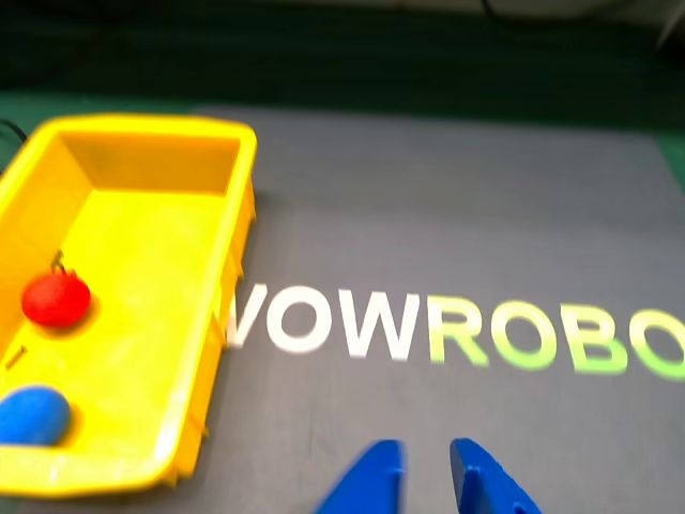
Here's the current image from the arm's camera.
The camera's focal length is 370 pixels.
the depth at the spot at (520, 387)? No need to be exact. 22 cm
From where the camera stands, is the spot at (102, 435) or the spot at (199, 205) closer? The spot at (102, 435)
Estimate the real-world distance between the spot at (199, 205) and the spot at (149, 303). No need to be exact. 8 cm
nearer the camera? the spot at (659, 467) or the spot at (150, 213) The spot at (659, 467)
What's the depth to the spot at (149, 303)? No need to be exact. 23 cm
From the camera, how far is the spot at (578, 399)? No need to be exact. 21 cm
